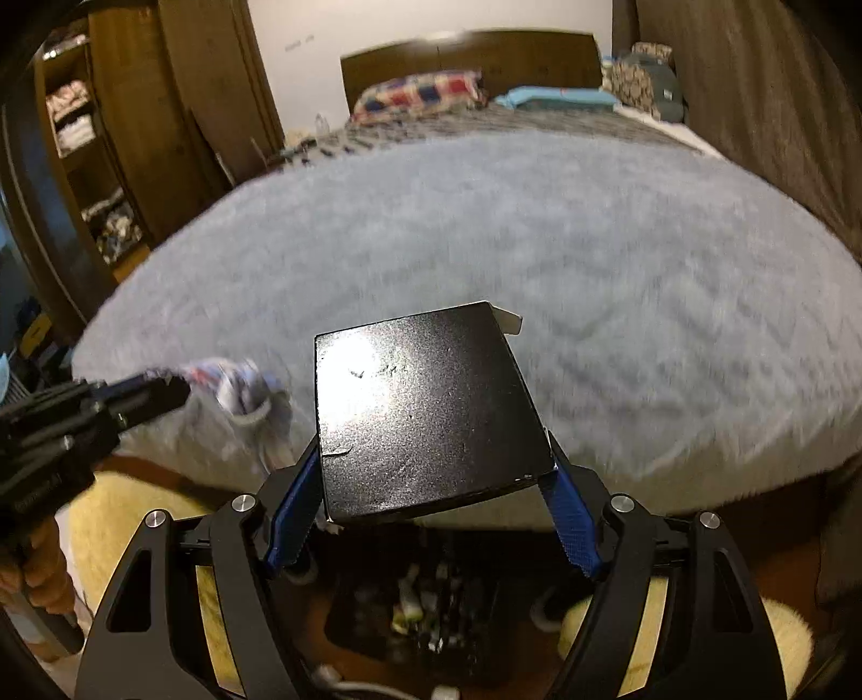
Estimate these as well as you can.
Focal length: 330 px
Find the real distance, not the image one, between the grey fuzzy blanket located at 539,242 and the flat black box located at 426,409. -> 19.4 centimetres
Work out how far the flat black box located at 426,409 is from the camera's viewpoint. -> 9.8 centimetres
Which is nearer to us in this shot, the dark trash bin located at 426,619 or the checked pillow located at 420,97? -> The dark trash bin
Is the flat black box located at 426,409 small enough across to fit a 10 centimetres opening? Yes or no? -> Yes
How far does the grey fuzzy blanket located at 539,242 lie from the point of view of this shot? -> 23.8 centimetres
